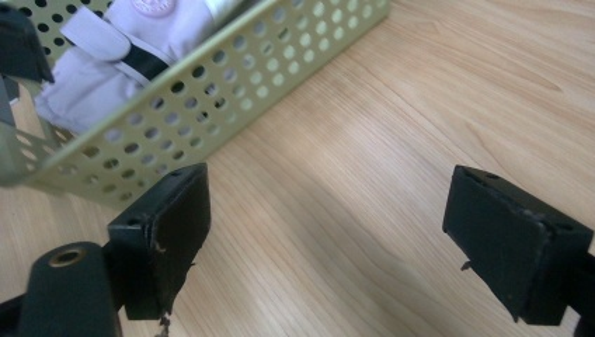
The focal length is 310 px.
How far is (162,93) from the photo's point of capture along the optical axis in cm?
17.1

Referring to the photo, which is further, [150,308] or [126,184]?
[126,184]

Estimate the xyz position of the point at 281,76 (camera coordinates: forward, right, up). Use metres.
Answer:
(0.226, -0.012, 0.068)

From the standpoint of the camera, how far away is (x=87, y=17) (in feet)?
0.708

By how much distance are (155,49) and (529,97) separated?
25.0 cm

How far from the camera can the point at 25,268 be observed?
0.222m

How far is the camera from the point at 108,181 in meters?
0.188

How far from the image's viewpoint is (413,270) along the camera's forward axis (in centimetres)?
17.1

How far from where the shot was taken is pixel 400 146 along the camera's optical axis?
0.673 feet

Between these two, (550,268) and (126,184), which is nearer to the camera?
(550,268)

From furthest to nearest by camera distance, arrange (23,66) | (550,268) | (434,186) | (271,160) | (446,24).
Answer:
(446,24), (271,160), (434,186), (23,66), (550,268)

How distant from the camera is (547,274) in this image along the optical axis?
0.061 m

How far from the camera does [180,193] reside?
0.076 m

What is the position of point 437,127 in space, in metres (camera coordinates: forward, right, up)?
(0.205, 0.095, 0.028)

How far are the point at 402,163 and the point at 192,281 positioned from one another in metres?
0.155

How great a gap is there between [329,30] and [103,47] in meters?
0.156

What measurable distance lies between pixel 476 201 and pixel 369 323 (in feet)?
0.374
